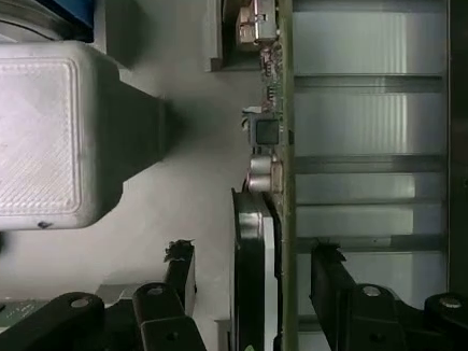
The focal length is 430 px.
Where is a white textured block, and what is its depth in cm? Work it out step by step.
Position in the image: (24, 130)
Opposite edges: (34, 44), (39, 227)
Size in the image = √((39 − 34)² + (227 − 44)²) = 183 px
True size ≈ 2.7 cm
Depth = focal length × true size / size in the image = 430 × 2.7 / 183 = 6.3 cm
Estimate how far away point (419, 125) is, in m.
0.209
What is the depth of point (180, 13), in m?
0.202
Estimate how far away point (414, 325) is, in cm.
9.7
